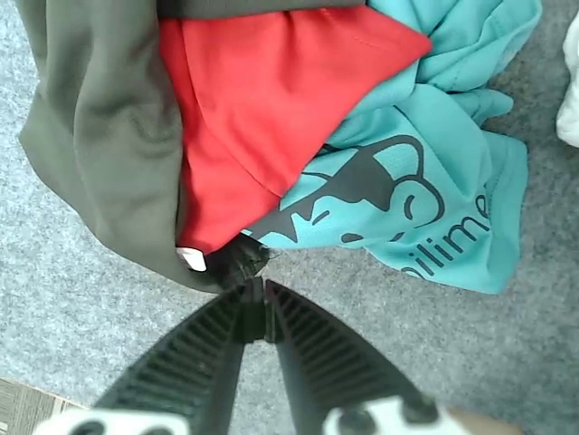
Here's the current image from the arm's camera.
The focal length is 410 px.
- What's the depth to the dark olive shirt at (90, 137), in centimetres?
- roughly 16.7 cm
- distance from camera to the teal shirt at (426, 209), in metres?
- roughly 0.175 m
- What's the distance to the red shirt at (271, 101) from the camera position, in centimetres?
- roughly 16.4 cm
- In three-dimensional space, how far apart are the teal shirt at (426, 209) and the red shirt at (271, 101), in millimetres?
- roughly 79 mm
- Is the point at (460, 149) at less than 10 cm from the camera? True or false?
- false
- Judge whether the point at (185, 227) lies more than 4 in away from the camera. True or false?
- true
